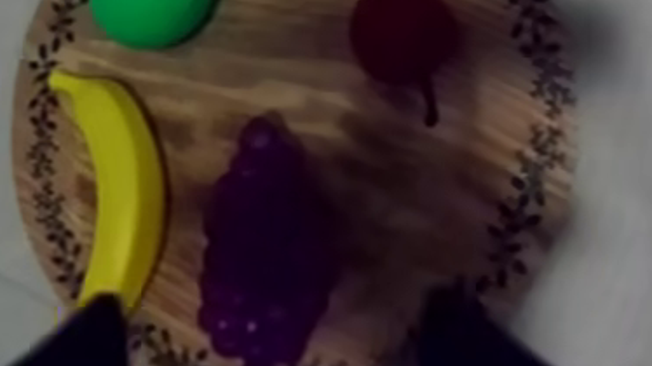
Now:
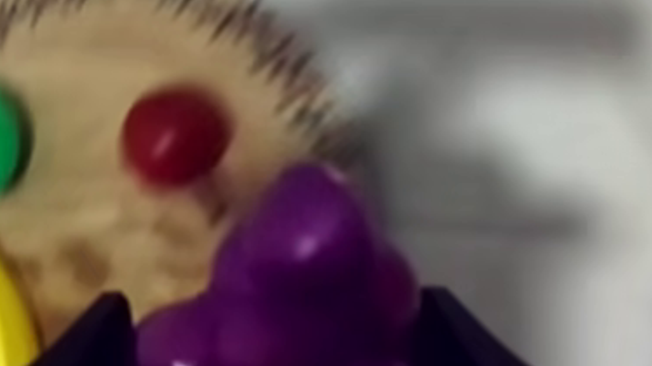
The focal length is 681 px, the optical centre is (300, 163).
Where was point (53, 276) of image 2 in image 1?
[203, 148]
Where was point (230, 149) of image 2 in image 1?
[454, 62]
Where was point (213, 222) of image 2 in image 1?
[410, 130]
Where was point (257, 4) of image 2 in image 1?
out of view
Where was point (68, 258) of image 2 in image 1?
[228, 133]
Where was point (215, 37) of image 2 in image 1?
out of view
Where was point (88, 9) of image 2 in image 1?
out of view
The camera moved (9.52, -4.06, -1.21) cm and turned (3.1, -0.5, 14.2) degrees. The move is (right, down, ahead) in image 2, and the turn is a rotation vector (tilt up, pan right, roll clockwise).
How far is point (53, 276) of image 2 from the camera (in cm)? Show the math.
In image 1: (203, 148)
Lens distortion: too large to triangulate
Depth by eye ≈ 36.5 cm
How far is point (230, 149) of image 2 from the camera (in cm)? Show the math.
In image 1: (454, 62)
Lens distortion: small
Corrected for the turn = (454, 62) rotated by (-3.1, 0.5, -14.2) degrees = (434, 64)
Parallax in x = 434 - 230 = 204 px
Pixels from centre = 434 - 300 = 134 px
Depth = (focal length · move right - pixels from centre · move ahead) / parallax = (681 · 9.52 - 134 · (-1.21)) / 204 = (6483.12 - (-162.14)) / 204 = 6645.26 / 204 = 32.6 cm
